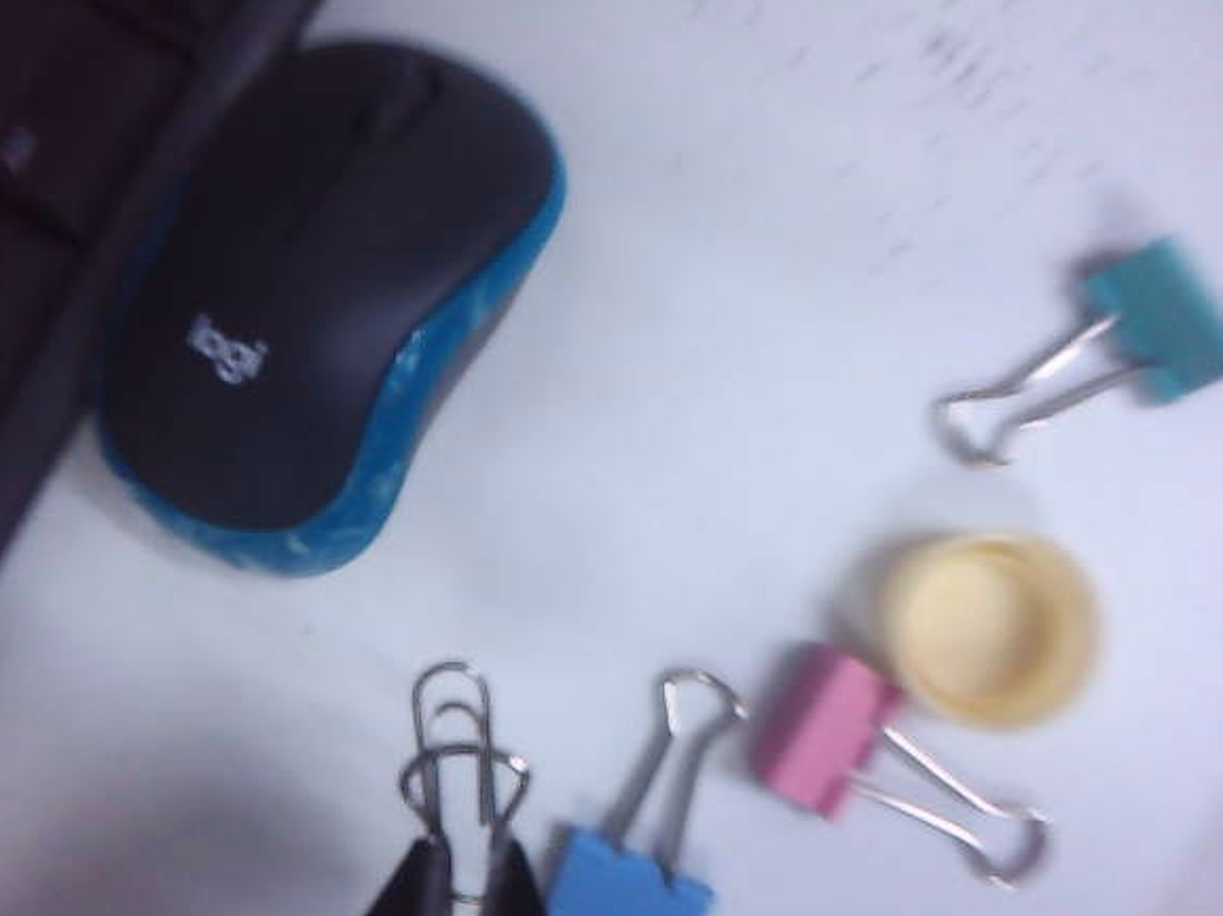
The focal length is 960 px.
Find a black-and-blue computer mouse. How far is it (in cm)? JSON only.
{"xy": [324, 305], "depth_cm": 14.1}
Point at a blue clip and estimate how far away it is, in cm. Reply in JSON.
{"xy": [631, 898], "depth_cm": 15.7}
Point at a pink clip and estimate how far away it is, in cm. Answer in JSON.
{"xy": [826, 728], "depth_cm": 15.5}
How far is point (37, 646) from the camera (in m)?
0.175
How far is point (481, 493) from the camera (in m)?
0.173
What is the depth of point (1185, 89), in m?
0.172
